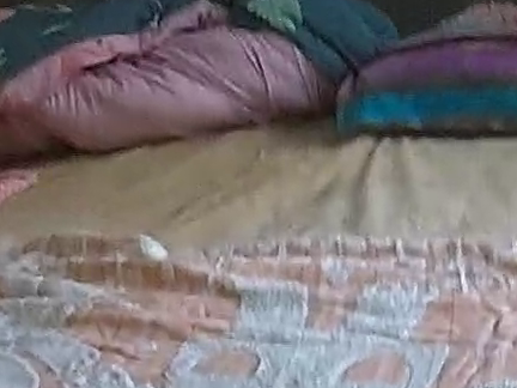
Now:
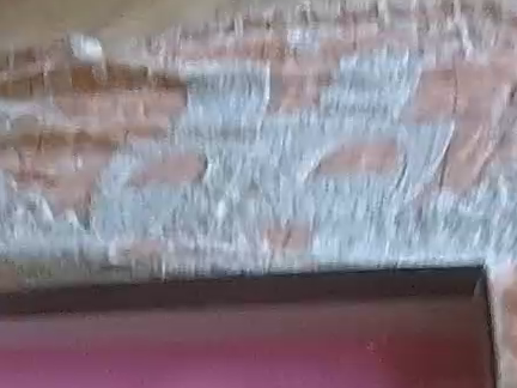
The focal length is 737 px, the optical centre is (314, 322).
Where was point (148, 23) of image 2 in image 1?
[203, 232]
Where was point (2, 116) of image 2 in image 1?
[82, 295]
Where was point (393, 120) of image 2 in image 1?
[403, 340]
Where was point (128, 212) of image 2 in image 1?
out of view
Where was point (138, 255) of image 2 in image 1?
out of view
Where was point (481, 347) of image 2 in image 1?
out of view
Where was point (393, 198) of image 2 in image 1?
out of view
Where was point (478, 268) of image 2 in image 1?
out of view
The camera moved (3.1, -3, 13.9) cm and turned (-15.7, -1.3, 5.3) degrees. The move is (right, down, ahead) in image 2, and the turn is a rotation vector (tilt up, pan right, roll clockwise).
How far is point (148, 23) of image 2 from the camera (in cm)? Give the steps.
Match in image 1: (203, 232)
Lens distortion: too large to triangulate
Estimated depth: about 69.8 cm
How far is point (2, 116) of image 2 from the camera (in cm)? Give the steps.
Match in image 1: (82, 295)
Lens distortion: too large to triangulate
Estimated depth: about 57.3 cm
